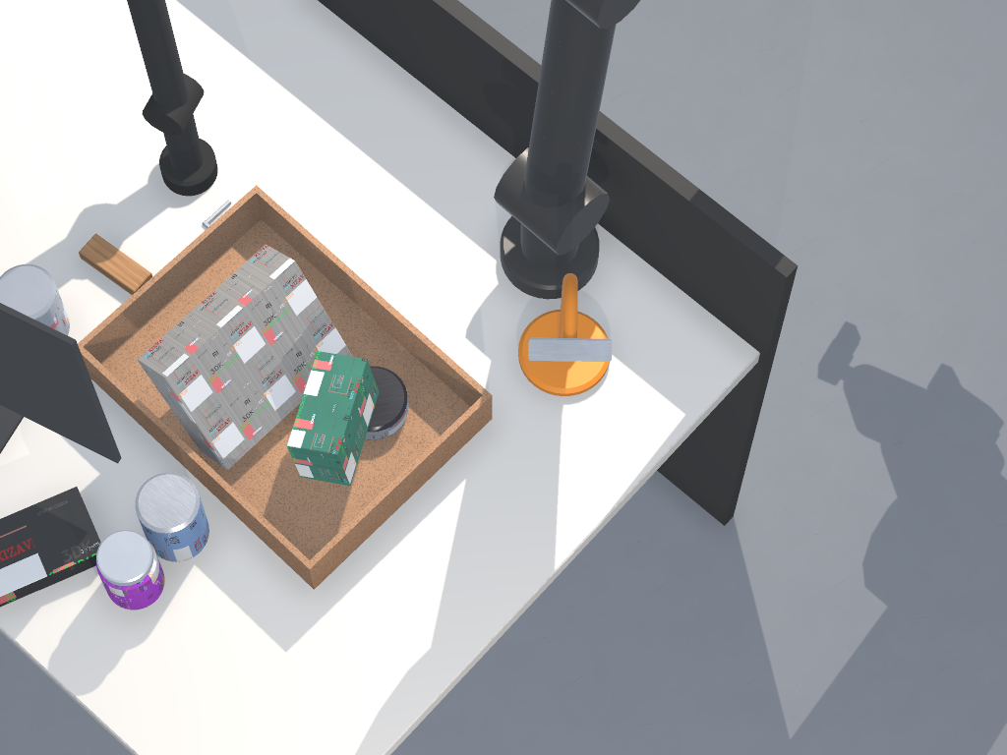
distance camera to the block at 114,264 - 10 feet.
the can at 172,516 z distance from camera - 9 feet.
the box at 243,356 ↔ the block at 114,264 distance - 1 foot.
